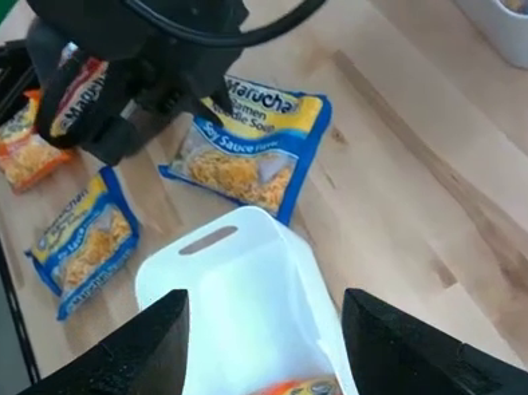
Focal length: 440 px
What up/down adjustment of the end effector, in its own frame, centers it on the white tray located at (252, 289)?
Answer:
127 mm down.
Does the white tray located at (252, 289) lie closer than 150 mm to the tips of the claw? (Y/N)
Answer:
N.
